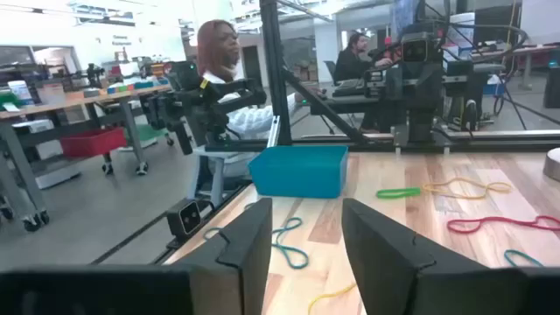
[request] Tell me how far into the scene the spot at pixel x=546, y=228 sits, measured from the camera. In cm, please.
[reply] approx. 37.5 centimetres
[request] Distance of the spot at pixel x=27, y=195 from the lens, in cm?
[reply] approx. 241.2 centimetres
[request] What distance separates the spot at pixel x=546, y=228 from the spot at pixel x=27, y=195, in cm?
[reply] approx. 325.3 centimetres
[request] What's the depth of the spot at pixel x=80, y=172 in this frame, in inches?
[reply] approx. 146.0 inches
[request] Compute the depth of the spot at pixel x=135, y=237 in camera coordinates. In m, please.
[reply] approx. 1.937 metres
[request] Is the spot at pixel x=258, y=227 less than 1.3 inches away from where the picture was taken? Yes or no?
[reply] no
